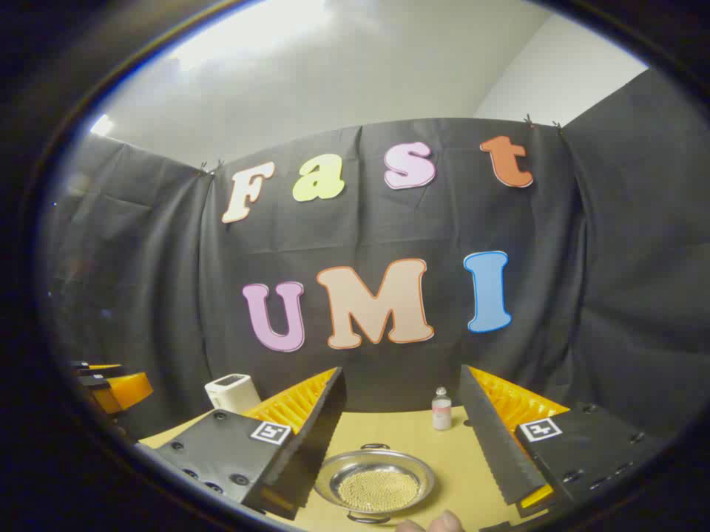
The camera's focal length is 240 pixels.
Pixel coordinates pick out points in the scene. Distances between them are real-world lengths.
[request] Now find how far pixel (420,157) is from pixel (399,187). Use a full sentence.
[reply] A straight line from pixel (399,187) to pixel (420,157) would be 18.5 cm long.
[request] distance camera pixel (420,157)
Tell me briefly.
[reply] The scene depth at pixel (420,157) is 84.2 cm.
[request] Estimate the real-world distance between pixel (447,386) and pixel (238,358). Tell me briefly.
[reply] From pixel (447,386) to pixel (238,358) it is 84.6 cm.
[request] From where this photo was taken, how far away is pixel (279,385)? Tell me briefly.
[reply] The range from the camera to pixel (279,385) is 82.1 cm.
